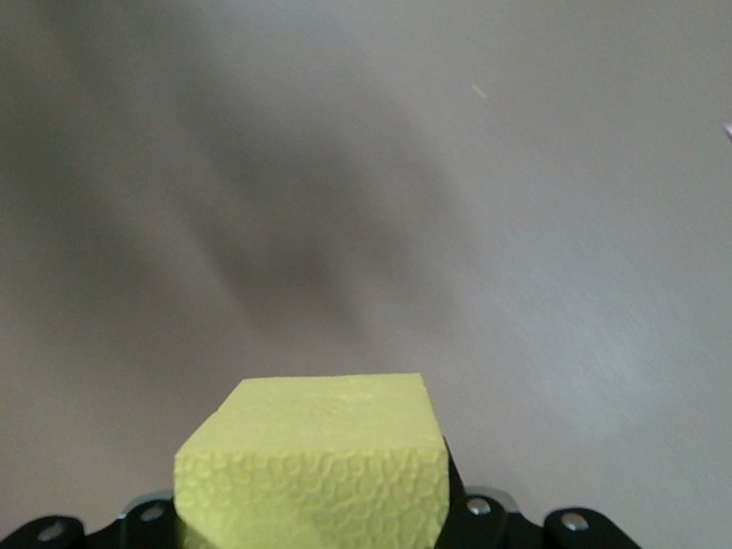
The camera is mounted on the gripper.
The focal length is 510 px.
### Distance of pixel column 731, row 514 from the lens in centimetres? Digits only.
30.1

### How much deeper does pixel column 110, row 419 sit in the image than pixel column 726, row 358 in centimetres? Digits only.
6.0

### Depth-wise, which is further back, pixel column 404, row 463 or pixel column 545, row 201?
pixel column 545, row 201

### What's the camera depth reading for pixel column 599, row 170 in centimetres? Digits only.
28.8

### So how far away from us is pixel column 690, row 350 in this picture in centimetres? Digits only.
29.3

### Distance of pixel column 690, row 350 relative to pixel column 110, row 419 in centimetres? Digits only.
37.3

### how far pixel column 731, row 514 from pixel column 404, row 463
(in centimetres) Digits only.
29.7

